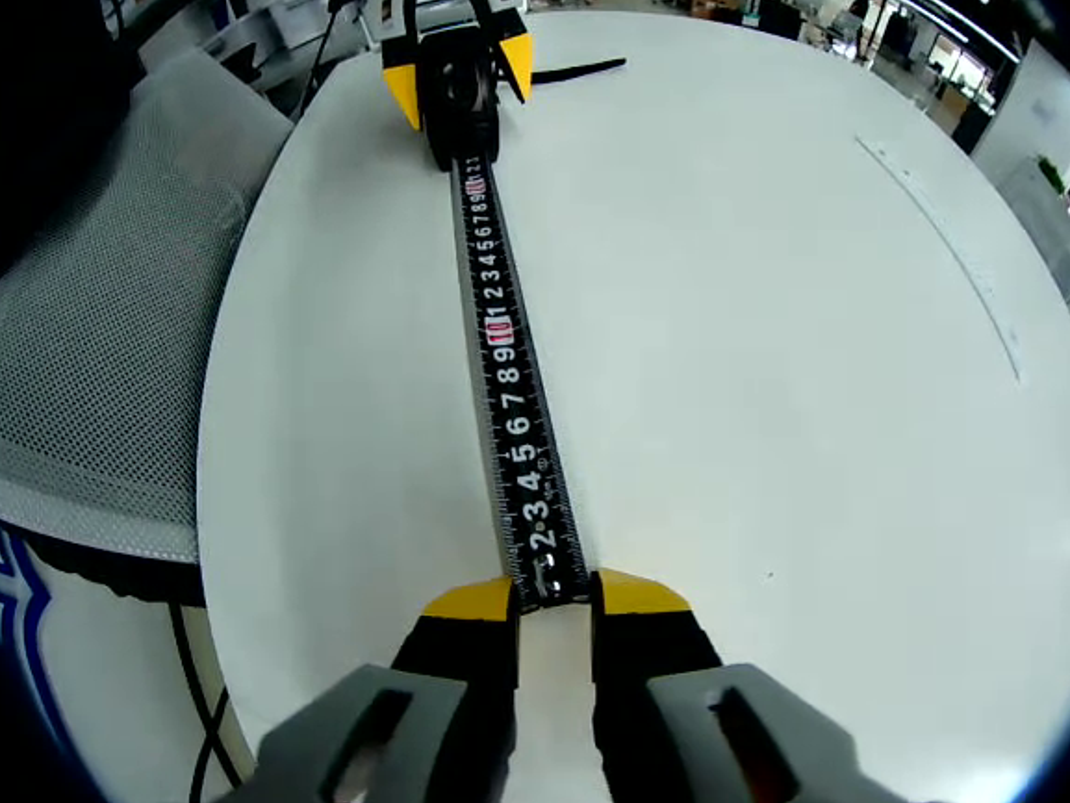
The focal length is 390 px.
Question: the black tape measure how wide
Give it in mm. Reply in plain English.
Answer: Width-wise, the black tape measure comes in at 24 mm.

